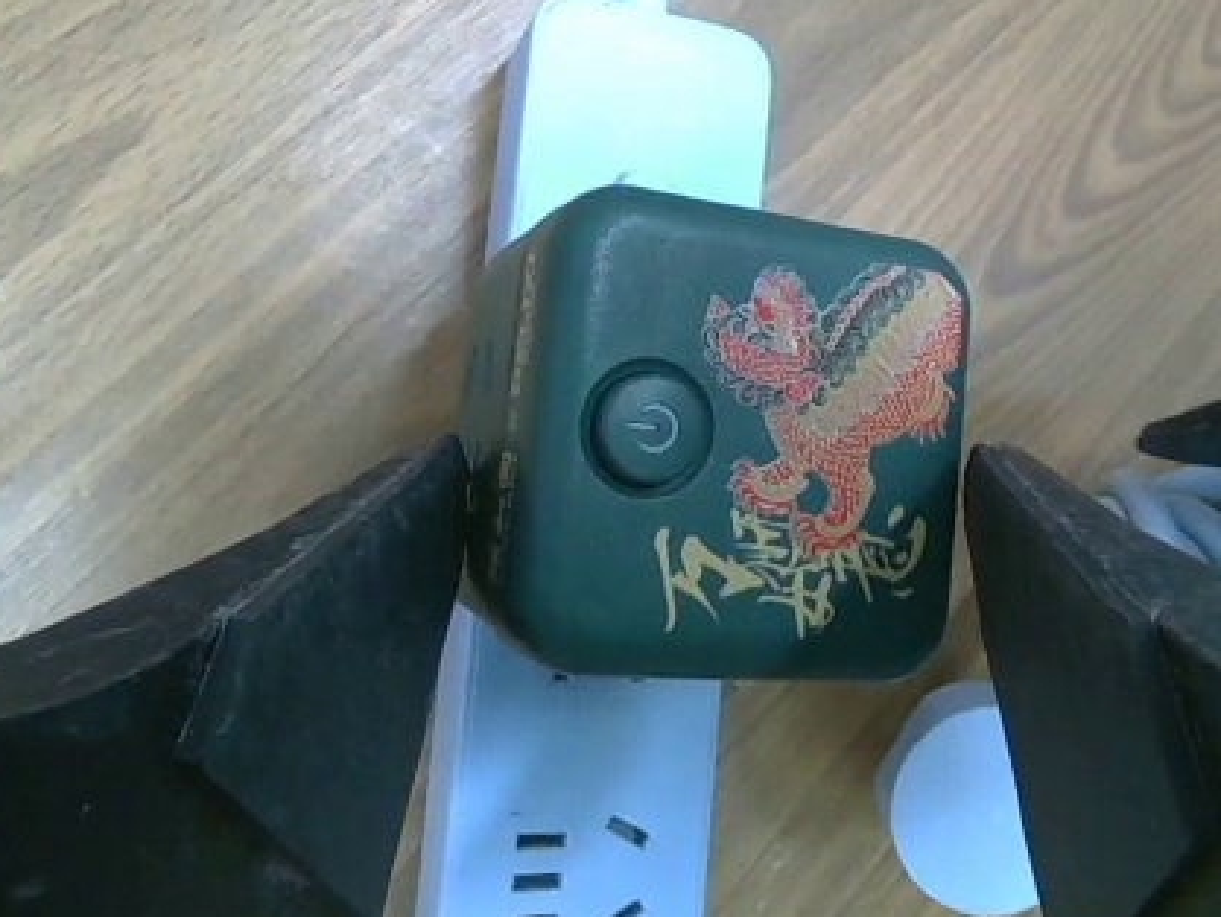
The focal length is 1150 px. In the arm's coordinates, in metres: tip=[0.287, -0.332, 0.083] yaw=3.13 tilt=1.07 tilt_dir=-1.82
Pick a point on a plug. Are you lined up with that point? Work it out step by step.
Plug: at (728, 442)
Where the gripper would land if lowered straight down: (716, 462)
Gap right in the image ≈ -0.005 m
Gap up in the image ≈ 0.002 m
Image right, in the arm's axes = (cos(yaw), sin(yaw)) = (cos(3.13), sin(3.13)) = (-1.000, 0.012)
Image up, in the arm's axes = (-sin(yaw), cos(yaw)) = (-0.012, -1.000)
Move = gap right × image right + gap up × image up = -0.005 × (-1.000, 0.012) + 0.002 × (-0.012, -1.000) = (0.005, -0.002) m
Goal = tip + move = (0.287, -0.332) + (0.005, -0.002) = (0.292, -0.334) m
Distance to move = √(0.005² + (-0.002)²) = 0.005 m
Lined up (within 0.02 m)? 0.005 < 0.02, so yes
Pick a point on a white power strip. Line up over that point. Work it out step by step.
White power strip: at (565, 906)
Where the gripper would land if lowered straight down: (716, 462)
Gap right in the image ≈ -0.008 m
Gap up in the image ≈ -0.069 m
Image right, in the arm's axes = (cos(yaw), sin(yaw)) = (cos(3.13), sin(3.13)) = (-1.000, 0.012)
Image up, in the arm's axes = (-sin(yaw), cos(yaw)) = (-0.012, -1.000)
Move = gap right × image right + gap up × image up = -0.008 × (-1.000, 0.012) + (-0.069) × (-0.012, -1.000) = (0.009, 0.069) m
Goal = tip + move = (0.287, -0.332) + (0.009, 0.069) = (0.296, -0.263) m
Distance to move = √(0.009² + 0.069²) = 0.070 m
Lined up before moving (within 0.02 m)? 0.070 ≥ 0.02, so no
